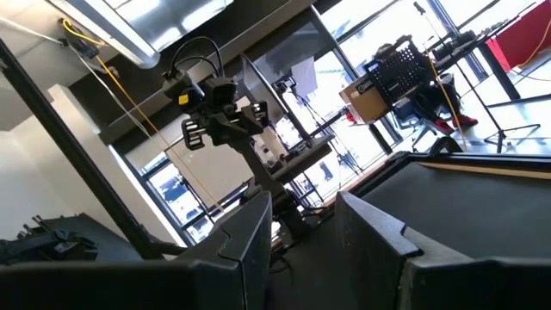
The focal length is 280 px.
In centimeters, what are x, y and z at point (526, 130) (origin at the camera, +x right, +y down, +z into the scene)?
(198.2, -20.0, 222.8)

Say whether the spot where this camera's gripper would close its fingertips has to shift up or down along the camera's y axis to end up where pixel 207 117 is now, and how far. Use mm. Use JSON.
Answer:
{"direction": "up", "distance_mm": 88}

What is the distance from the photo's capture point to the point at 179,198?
11.956 feet

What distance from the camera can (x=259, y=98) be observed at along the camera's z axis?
1516 mm

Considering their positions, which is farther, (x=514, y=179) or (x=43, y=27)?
(x=43, y=27)

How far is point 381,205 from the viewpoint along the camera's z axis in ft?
2.124

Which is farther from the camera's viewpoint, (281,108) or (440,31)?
(440,31)

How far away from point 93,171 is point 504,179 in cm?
88.5

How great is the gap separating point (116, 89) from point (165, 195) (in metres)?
1.490

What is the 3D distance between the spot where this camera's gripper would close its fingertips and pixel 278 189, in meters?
0.642

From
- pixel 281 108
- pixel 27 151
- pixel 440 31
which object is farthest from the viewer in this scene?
pixel 440 31

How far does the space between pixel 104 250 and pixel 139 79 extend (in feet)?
6.784

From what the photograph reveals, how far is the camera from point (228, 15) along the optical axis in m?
3.611

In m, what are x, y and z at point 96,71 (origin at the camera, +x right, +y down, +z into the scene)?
(-2.320, -1.058, 3.467)

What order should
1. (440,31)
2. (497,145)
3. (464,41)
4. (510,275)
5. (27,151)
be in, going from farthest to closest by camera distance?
(440,31) > (27,151) > (464,41) > (497,145) > (510,275)

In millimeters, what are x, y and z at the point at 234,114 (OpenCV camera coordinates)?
(-91, -81, 546)

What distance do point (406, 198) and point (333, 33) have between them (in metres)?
3.693

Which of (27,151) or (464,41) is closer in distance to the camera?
(464,41)

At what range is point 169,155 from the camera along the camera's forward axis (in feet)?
11.718

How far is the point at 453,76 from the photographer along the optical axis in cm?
267.0

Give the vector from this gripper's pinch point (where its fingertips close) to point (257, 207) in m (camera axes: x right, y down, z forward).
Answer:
(-0.018, -0.002, -0.022)

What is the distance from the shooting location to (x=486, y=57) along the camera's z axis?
2866 mm

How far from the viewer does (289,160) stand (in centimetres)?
129.4

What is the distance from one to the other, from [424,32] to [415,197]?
4.140 m

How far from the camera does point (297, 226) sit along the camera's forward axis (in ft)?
2.477

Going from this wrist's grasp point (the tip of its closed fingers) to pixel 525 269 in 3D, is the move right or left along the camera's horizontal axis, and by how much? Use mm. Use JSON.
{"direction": "right", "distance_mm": 20}

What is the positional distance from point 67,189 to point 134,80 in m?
1.517
